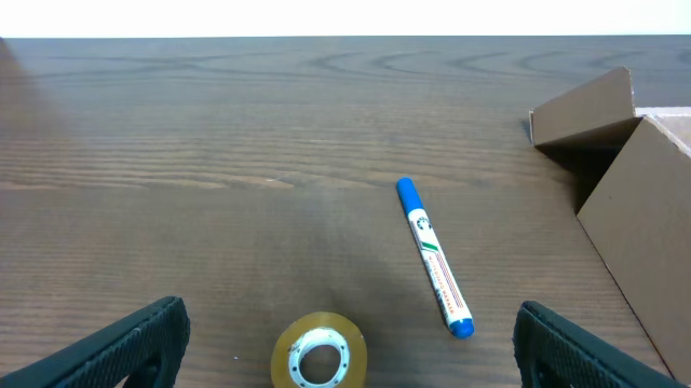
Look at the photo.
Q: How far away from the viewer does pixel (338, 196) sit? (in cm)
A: The camera is 31.6 centimeters from pixel (338, 196).
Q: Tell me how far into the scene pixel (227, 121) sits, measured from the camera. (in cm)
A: Maybe 40.0 centimeters.
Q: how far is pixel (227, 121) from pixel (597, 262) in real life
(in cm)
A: Around 38.1 centimeters, point to point.
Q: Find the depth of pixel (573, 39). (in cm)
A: Looks like 54.8 centimeters.
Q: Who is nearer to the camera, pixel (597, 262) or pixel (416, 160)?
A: Pixel (597, 262) is nearer.
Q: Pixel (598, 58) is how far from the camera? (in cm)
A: It's 50.0 centimeters away.
